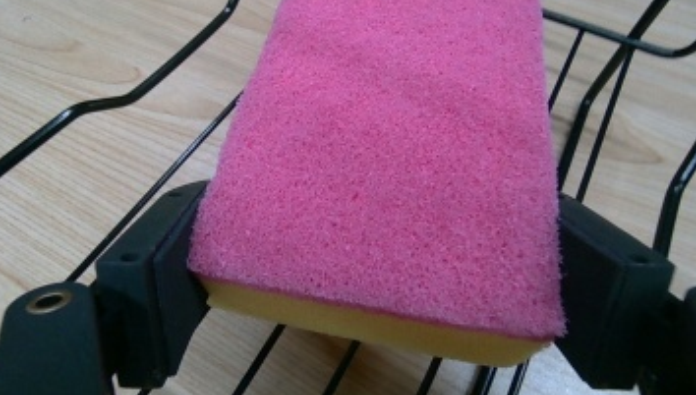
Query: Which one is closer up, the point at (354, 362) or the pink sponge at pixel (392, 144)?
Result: pink sponge at pixel (392, 144)
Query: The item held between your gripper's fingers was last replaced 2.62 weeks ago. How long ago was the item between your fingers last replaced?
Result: 2.62 weeks ago
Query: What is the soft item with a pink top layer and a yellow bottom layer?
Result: It is a cleaning sponge.
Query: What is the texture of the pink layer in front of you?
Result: Rough and porous
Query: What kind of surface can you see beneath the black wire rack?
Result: It is a light surface with a wood-grain look.
